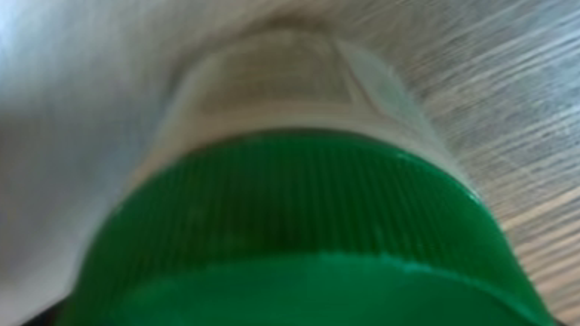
### Quick one: depth of the spot at pixel <559, 175>?
140 millimetres

### Quick one: depth of the spot at pixel <226, 21>?
117 millimetres

### Quick one: depth of the spot at pixel <407, 97>?
127 millimetres

